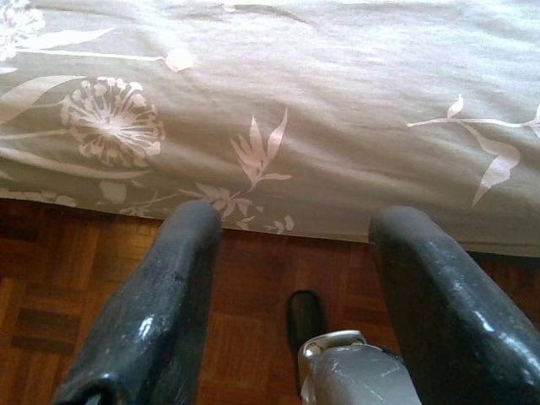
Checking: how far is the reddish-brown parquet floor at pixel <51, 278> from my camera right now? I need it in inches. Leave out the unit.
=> 27.0
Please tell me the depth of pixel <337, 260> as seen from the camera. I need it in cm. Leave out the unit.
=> 67.3
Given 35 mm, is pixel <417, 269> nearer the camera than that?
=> no
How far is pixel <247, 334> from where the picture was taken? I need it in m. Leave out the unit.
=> 0.658
